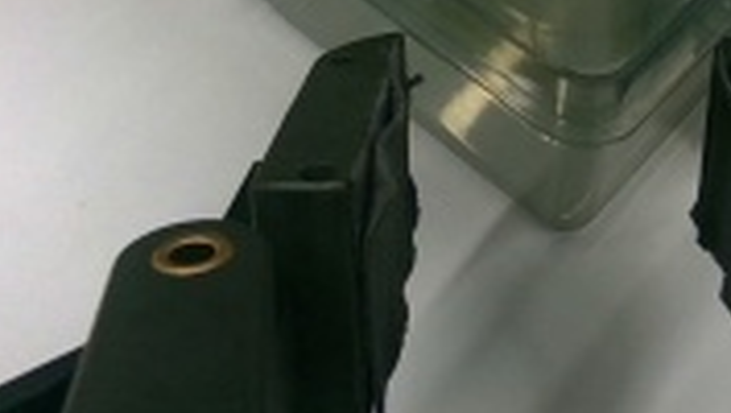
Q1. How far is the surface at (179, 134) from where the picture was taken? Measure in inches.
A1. 5.4 in

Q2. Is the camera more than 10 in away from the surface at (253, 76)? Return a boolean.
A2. False

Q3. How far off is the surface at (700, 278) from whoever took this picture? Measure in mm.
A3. 116 mm

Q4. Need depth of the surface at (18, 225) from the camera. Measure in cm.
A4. 13.5 cm

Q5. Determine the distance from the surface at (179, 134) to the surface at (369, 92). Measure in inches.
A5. 2.2 in

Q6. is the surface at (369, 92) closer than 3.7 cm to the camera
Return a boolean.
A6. False

